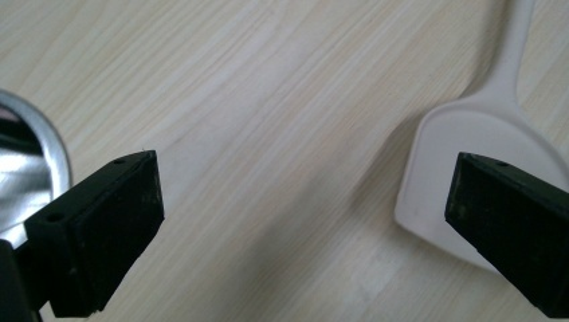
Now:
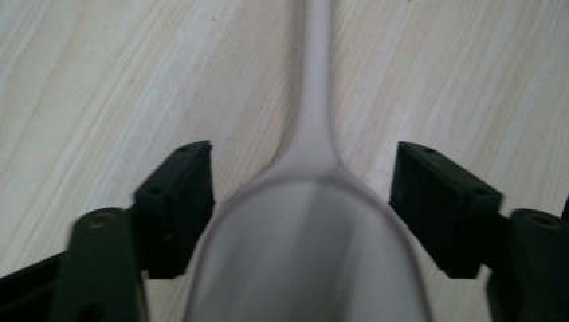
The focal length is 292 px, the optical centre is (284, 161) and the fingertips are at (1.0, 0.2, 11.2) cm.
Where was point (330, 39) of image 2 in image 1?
[531, 14]
